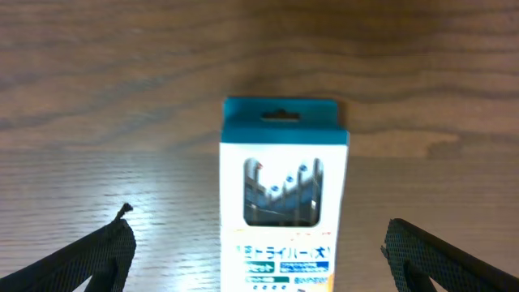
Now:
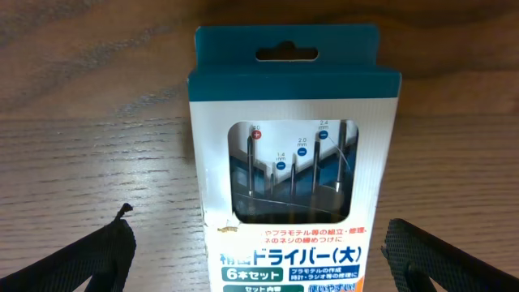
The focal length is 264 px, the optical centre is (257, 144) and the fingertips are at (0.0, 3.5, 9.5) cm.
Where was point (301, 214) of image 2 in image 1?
[288, 222]
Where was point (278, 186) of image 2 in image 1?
[273, 202]
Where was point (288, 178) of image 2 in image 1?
[280, 196]
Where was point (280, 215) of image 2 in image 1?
[274, 222]
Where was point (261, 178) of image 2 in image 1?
[262, 196]
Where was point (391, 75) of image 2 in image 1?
[342, 131]
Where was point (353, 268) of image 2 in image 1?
[324, 264]
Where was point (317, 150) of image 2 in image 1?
[299, 178]
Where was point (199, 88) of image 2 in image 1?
[227, 135]
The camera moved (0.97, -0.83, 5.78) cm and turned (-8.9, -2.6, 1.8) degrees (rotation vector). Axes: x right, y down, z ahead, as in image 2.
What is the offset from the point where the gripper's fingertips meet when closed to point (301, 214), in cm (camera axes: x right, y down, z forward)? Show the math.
Match in image 1: (288, 222)
Lens distortion: small
Without the rotation = (288, 222) rotated by (8.9, 2.6, -1.8) degrees = (301, 178)
Shift in y = 178 - 214 = -36 px
Pixels from centre = 178 - 144 = 34 px
Depth = (focal length · move down - pixels from centre · move ahead) / shift = (264 · (-0.83) - 34 · 5.78) / (-36) = (-219.12 - 196.52) / (-36) = -415.64 / (-36) = 11.5 cm
Right of the camera = (x - centre x) · depth / focal length = (301 - 257) · 11.5 / 264 = 1.9 cm
Down from the camera = (y - centre y) · depth / focal length = (214 - 144) · 11.5 / 264 = 3.0 cm
From the fingertips = (right, down, depth) - fingertips = (1.9, 3.0, 11.5) - (0.0, 3.5, 9.5) = (1.9, -0.5, 2.0) cm
Between the fingers? no
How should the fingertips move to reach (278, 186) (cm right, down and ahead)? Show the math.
Match in image 1: (273, 202)
Lens distortion: small
Without the rotation = (273, 202) rotated by (8.9, 2.6, -1.8) degrees = (286, 160)
Shift in y = 160 - 186 = -26 px
Pixels from centre = 160 - 144 = 16 px
Depth = (focal length · move down - pixels from centre · move ahead) / shift = (264 · (-0.83) - 16 · 5.78) / (-26) = (-219.12 - 92.48) / (-26) = -311.6 / (-26) = 12.0 cm
Right of the camera = (x - centre x) · depth / focal length = (278 - 257) · 12.0 / 264 = 1.0 cm
Down from the camera = (y - centre y) · depth / focal length = (186 - 144) · 12.0 / 264 = 1.9 cm
From the fingertips = (right, down, depth) - fingertips = (1.0, 1.9, 12.0) - (0.0, 3.5, 9.5) = (1.0, -1.6, 2.5) cm
Between the fingers? no
